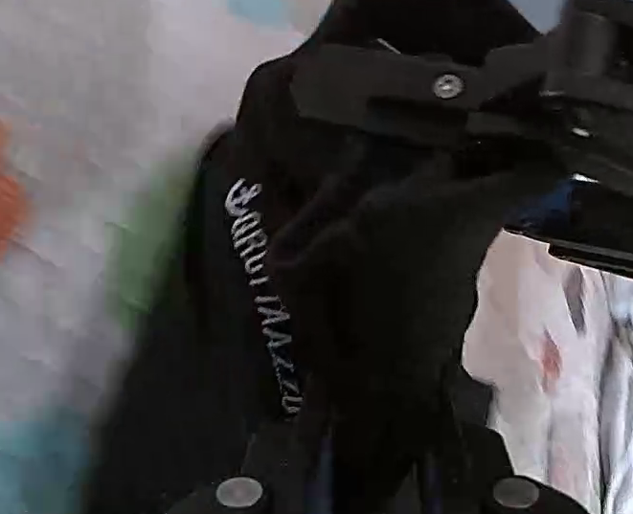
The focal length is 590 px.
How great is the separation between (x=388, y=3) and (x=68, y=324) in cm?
14.7

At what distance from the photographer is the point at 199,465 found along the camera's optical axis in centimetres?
18.7

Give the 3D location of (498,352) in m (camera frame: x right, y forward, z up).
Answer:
(0.141, 0.444, -0.076)

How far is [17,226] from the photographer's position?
0.605ft

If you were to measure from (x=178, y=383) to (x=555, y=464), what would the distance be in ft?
1.387

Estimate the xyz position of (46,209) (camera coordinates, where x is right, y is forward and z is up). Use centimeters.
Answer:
(-9.7, 19.5, 1.6)

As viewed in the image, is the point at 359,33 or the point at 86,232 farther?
the point at 86,232

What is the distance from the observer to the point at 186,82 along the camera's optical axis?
266mm

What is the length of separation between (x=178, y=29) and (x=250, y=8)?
0.064m

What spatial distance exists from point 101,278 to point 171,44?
12.4 cm

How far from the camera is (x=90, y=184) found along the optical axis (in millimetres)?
213

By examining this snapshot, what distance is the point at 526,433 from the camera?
0.452 metres

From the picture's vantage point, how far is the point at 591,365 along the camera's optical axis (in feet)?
2.057

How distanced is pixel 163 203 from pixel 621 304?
668 mm

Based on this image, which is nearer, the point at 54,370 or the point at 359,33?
the point at 359,33

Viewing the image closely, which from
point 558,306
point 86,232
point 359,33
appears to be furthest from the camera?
point 558,306

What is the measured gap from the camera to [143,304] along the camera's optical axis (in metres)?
0.218

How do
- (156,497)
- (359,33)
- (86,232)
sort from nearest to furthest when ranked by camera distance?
(359,33) → (156,497) → (86,232)

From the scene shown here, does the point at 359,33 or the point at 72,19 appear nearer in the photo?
the point at 359,33

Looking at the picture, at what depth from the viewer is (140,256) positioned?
0.222m

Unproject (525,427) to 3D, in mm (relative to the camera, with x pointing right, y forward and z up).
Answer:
(169, 452, -143)

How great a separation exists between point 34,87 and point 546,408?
1.582 ft

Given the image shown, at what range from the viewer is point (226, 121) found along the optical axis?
0.917 feet
